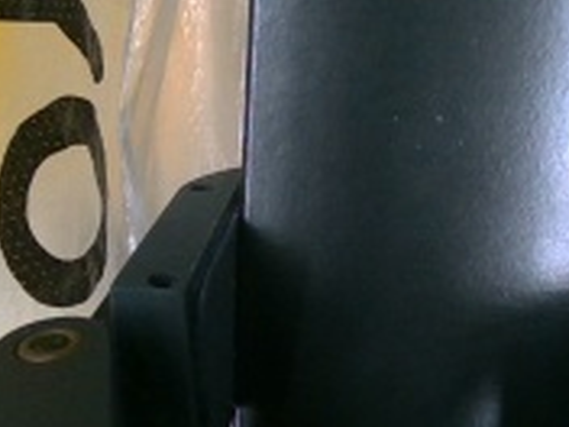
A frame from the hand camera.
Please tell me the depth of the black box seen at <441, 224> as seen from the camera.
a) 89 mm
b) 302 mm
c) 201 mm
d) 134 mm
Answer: a
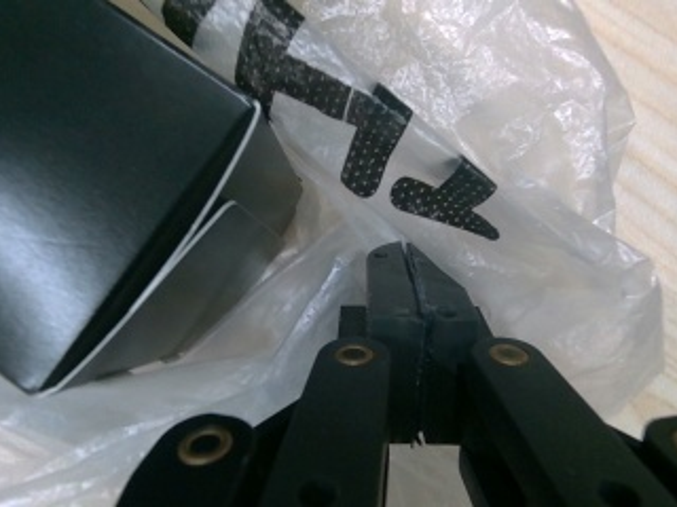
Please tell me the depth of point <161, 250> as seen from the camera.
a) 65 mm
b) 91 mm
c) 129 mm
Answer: a
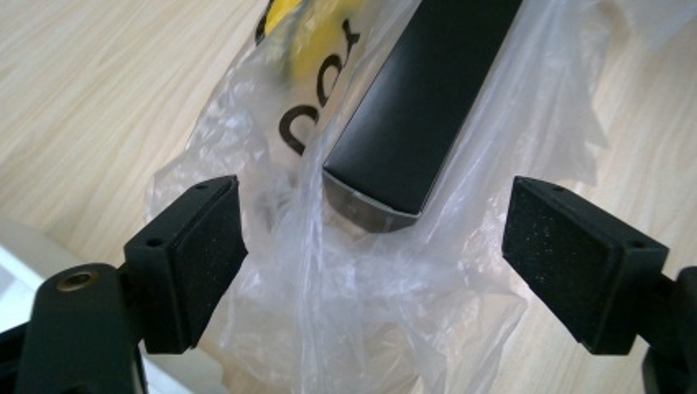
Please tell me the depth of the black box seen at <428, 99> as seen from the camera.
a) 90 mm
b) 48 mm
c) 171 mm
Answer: c
